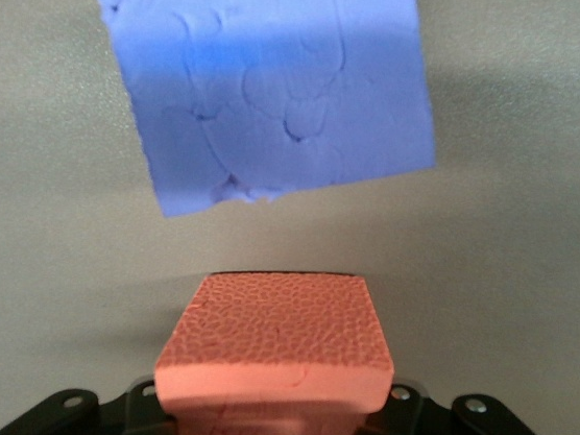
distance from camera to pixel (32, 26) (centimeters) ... 13.5
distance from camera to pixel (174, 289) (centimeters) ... 16.0
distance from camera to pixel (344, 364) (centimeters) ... 9.6
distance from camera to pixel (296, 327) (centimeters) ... 11.3
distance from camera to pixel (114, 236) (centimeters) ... 15.5
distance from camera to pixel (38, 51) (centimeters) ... 13.7
